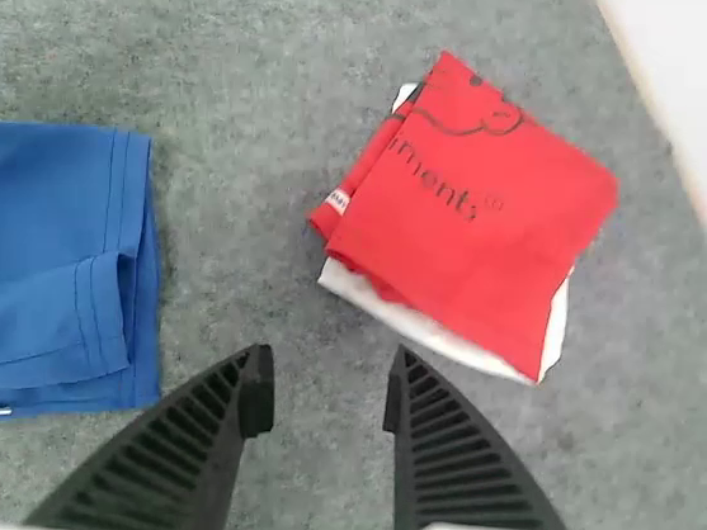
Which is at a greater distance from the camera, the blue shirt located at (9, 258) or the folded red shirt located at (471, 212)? the folded red shirt
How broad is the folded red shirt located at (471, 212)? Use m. 0.145 m
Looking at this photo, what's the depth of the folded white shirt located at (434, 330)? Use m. 0.343 m
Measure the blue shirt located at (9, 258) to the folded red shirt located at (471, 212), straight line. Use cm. 25.8 cm
